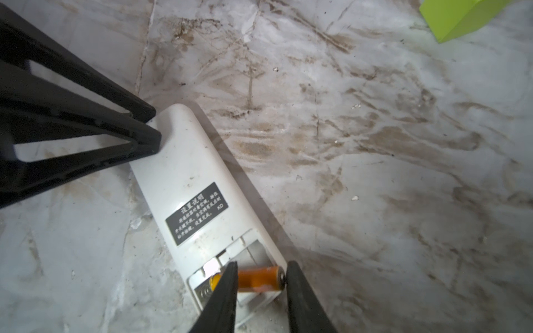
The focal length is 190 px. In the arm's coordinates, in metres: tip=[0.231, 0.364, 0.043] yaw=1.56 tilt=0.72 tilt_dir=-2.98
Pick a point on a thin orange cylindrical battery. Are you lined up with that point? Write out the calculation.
Thin orange cylindrical battery: at (258, 280)
Where the gripper would land if lowered vertically: (260, 271)
Offset right in the image ≈ -0.001 m
Offset up in the image ≈ -0.003 m
Image right, in the arm's axes = (cos(yaw), sin(yaw)) = (cos(1.56), sin(1.56)) = (0.011, 1.000)
Image up, in the arm's axes = (-sin(yaw), cos(yaw)) = (-1.000, 0.011)
Move = offset right × image right + offset up × image up = -0.001 × (0.011, 1.000) + (-0.003) × (-1.000, 0.011) = (0.003, -0.001) m
Target = tip + move = (0.231, 0.364) + (0.003, -0.001) = (0.234, 0.363) m
Length of the move = √(0.003² + (-0.001)²) = 0.003 m
Lined up (within 0.02 m)? 0.003 < 0.02, so yes
